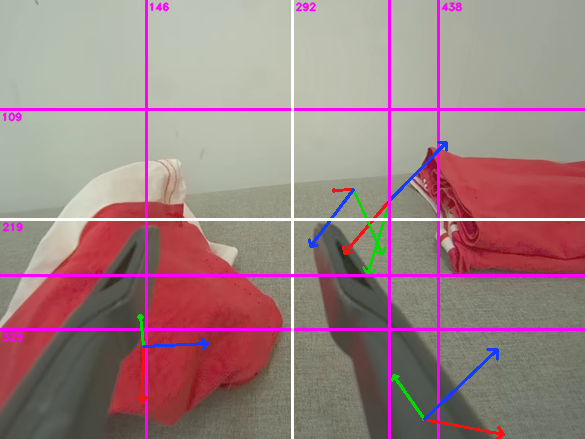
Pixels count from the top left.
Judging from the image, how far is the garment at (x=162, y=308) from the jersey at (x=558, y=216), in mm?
288

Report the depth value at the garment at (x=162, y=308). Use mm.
180

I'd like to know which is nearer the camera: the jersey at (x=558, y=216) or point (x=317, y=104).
jersey at (x=558, y=216)

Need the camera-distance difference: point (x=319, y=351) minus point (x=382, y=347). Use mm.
160

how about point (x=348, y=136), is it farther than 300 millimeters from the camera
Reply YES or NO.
YES

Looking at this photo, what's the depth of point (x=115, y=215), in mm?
190

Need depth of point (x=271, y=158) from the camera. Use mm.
605

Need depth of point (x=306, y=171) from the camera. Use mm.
617

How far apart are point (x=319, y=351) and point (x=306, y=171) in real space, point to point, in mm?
412

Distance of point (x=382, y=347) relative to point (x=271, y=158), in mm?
545

